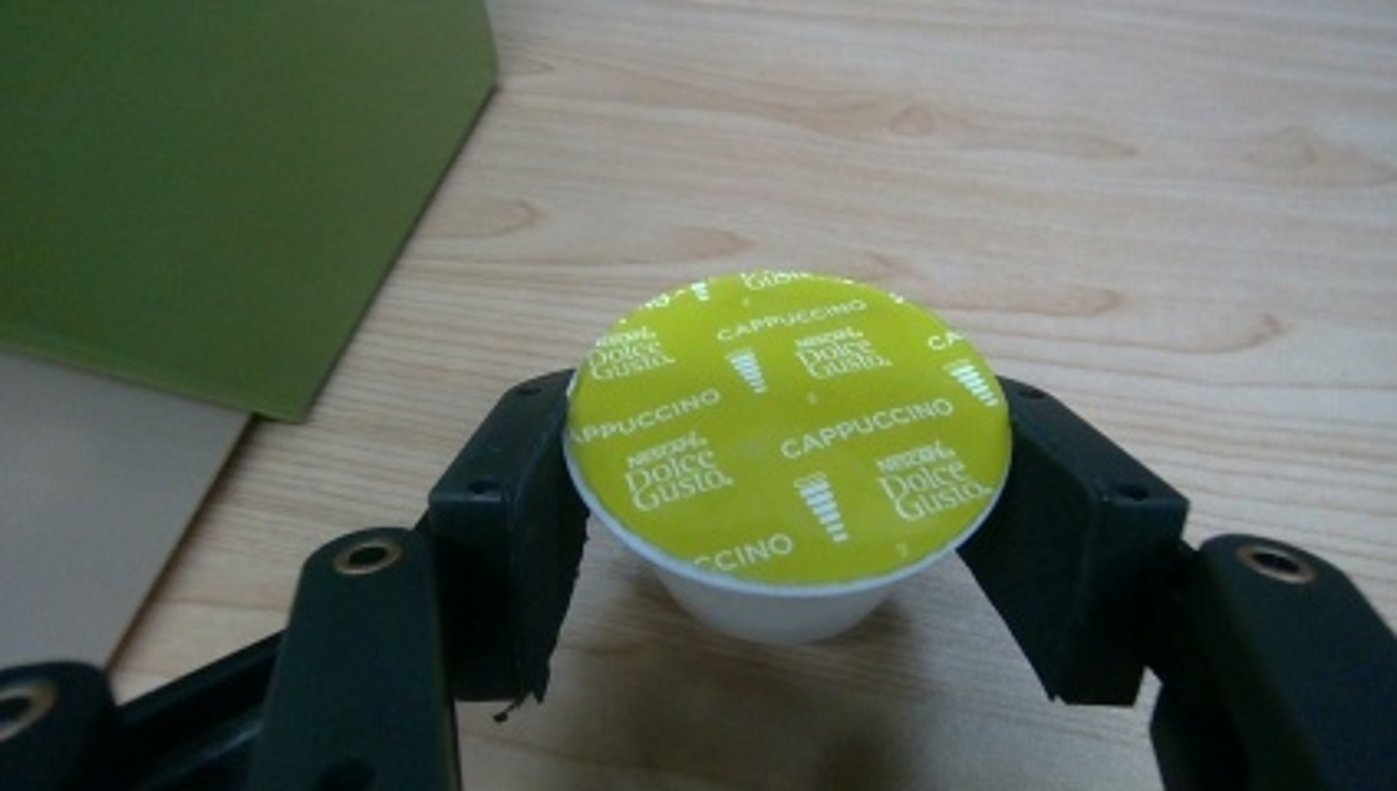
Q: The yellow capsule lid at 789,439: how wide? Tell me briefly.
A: It measures about 4.9 cm.
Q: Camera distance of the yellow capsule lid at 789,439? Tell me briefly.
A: Maybe 7.5 cm.
